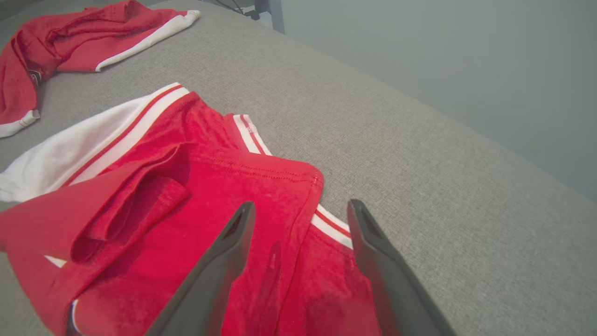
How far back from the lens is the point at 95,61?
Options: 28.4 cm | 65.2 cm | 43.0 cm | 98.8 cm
28.4 cm
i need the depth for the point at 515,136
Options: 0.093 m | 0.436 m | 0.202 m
0.436 m
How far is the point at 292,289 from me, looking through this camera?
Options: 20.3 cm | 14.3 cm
14.3 cm
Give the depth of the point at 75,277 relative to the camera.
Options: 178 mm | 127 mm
127 mm
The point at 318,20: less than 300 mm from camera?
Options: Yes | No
No
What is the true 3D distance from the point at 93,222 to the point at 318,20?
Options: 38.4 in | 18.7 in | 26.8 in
26.8 in
